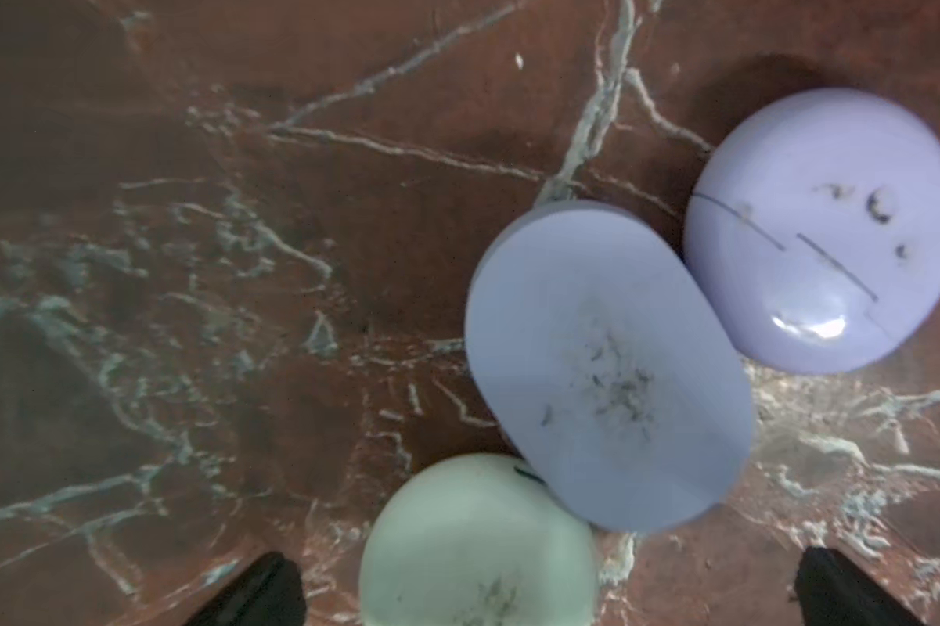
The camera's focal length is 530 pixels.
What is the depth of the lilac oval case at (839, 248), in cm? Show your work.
Physical size: about 4.7 cm
Opposite edges: (759, 111), (897, 346)
Size in the image = sqrt((897 - 759)^2 + (346 - 111)^2) = 273 px
Distance = focal length * physical size / size in the image = 530 * 4.7 / 273 = 9.1 cm
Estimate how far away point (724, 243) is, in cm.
9.1
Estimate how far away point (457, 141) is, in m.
0.103
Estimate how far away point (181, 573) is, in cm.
12.0
